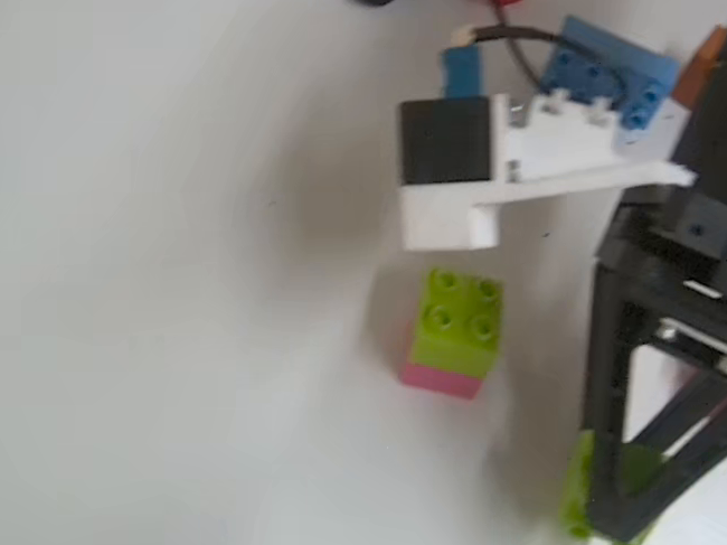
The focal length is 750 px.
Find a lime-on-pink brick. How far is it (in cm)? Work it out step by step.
Location: (449, 334)
Edge pixels: (442, 395), (472, 275)
Size in pixels = sqrt((472 - 442)**2 + (395 - 275)**2) = 124 px
Physical size ~ 4.8 cm
Depth = focal length * physical size / size in pixels = 750 * 4.8 / 124 = 29.0 cm
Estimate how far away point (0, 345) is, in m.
0.286
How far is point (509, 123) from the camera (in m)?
0.249
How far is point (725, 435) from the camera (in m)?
0.236
